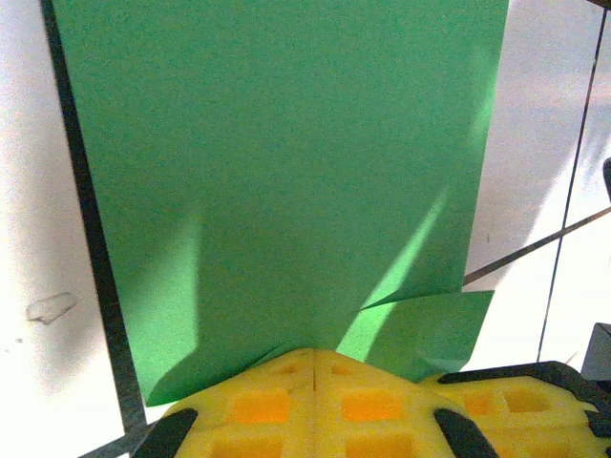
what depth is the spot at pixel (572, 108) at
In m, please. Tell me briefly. The camera is separated from the spot at pixel (572, 108) by 0.16 m.
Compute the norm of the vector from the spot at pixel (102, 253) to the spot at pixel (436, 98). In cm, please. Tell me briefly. The distance from the spot at pixel (102, 253) to the spot at pixel (436, 98) is 9 cm.
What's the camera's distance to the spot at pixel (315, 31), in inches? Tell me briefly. The spot at pixel (315, 31) appears at a camera distance of 3 in.
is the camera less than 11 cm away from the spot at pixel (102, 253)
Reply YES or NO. YES
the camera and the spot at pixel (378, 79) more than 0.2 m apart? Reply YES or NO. NO
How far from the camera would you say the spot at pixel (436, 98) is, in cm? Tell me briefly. The spot at pixel (436, 98) lies at roughly 10 cm from the camera.
